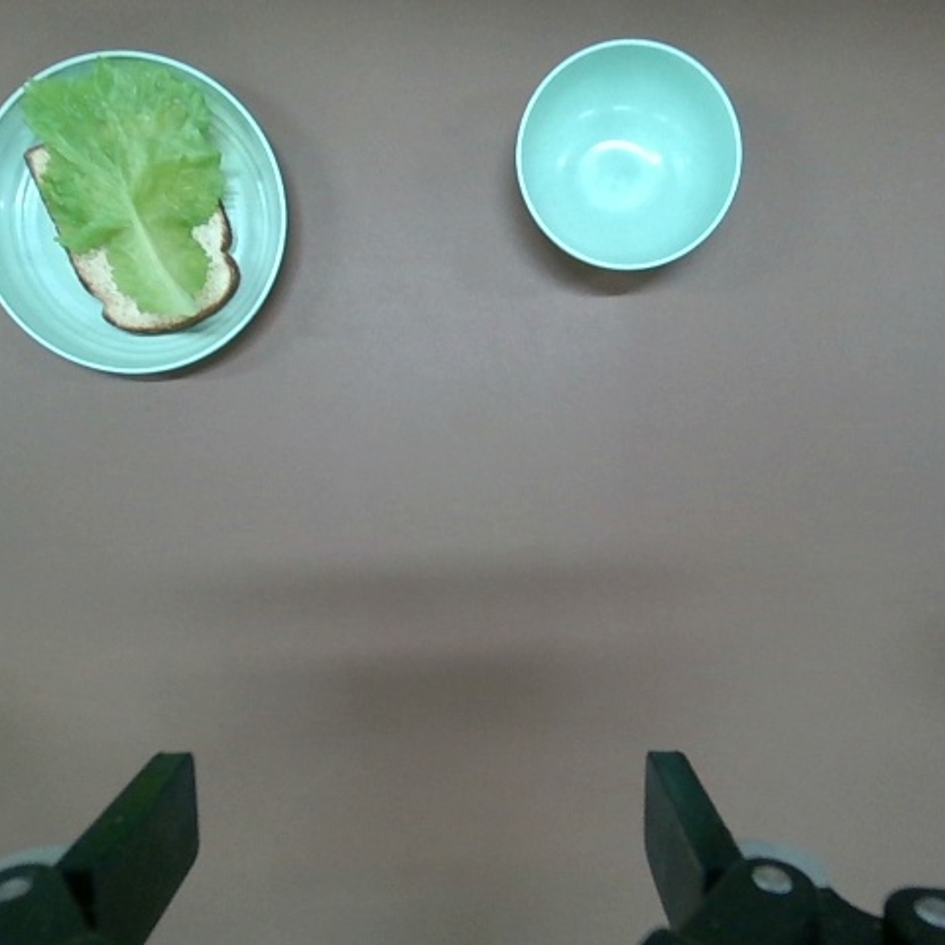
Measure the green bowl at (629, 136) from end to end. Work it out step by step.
Real size ≈ 13.3 cm
Opposite edges: (629, 40), (629, 268)
Size in the image = 268 - 40 = 228 px
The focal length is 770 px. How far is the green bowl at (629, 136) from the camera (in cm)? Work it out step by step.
Depth = focal length × real size / size in the image = 770 × 13.3 / 228 = 44.9 cm
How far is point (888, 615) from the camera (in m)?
0.539
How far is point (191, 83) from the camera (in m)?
0.477
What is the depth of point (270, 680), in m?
0.536
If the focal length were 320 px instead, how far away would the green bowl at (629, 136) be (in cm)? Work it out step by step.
Depth = focal length × real size / size in the image = 320 × 13.3 / 228 = 18.7 cm
